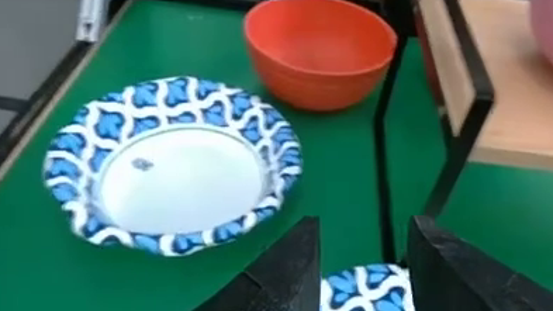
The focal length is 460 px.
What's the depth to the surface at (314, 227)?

9.7 cm

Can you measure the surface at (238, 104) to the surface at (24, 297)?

21.5 cm

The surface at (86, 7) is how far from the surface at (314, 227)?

52.7 cm

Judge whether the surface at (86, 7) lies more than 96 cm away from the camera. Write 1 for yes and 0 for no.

0

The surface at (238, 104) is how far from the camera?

41.8 cm

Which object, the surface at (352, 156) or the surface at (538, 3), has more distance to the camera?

The surface at (352, 156)

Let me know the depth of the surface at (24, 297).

31.5 cm

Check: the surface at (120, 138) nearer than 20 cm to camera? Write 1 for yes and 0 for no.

0

